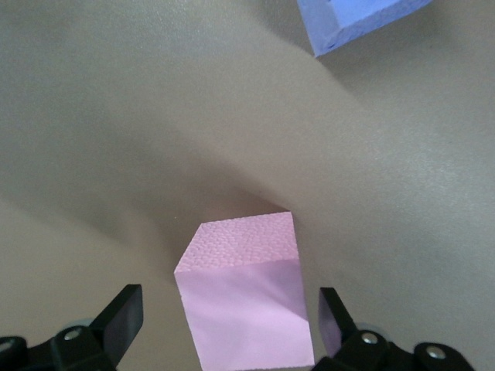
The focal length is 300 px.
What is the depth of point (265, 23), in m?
0.16
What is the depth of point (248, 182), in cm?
18.9
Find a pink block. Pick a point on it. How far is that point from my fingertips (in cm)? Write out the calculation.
Where the fingertips would meet: pixel (231, 302), depth ~ 16.4 cm
Pink block: pixel (240, 281), depth ~ 13.4 cm
Ahead = object depth - fingertip depth = 13.4 - 16.4 = -3.0 cm
Right of the fingertips ~ 0.6 cm
Down from the fingertips ~ -2.1 cm
Total distance = sqrt(ahead**2 + right**2 + down**2) = sqrt((-3.0)**2 + 0.6**2 + (-2.1)**2) = 3.7 cm
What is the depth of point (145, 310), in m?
0.22
